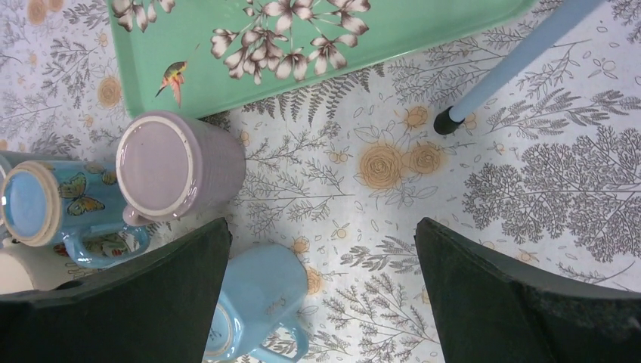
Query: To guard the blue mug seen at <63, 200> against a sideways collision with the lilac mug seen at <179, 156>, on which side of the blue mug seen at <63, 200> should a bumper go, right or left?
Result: right
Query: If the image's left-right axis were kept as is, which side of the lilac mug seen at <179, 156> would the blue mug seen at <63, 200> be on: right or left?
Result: left
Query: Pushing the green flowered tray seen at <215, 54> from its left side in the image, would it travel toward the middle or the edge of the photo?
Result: the middle
